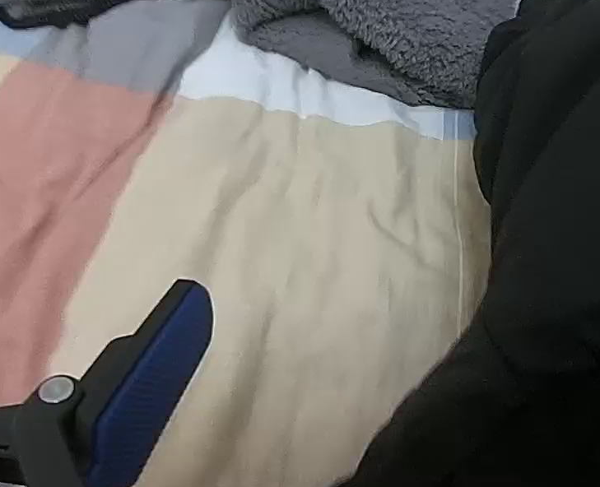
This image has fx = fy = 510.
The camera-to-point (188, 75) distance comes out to twelve inches.
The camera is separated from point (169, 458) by seven inches.
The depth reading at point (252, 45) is thirteen inches.
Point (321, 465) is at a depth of seven inches.
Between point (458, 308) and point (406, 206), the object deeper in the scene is point (406, 206).
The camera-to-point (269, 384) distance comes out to eight inches.
